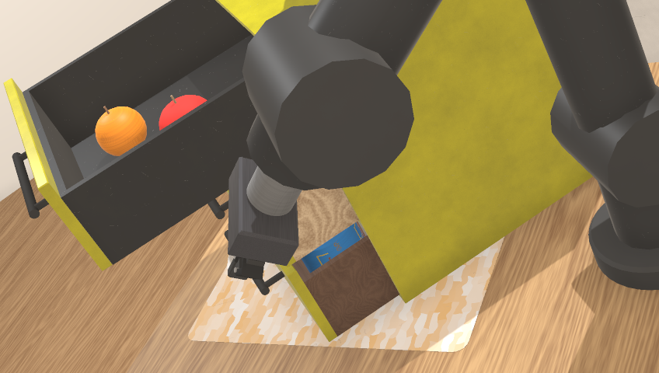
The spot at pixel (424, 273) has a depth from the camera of 1.153 meters.
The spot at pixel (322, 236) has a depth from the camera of 1.087 meters.
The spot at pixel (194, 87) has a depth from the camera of 1.219 meters.
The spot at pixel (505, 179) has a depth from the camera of 1.139 meters.
